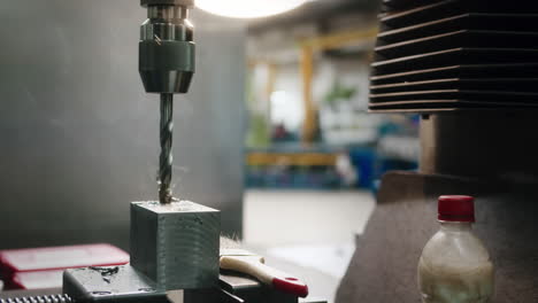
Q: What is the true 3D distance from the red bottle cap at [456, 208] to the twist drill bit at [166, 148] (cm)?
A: approximately 25.7 centimeters
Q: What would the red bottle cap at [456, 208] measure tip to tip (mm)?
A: approximately 30 millimeters
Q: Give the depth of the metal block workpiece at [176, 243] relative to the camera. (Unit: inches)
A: approximately 31.3 inches
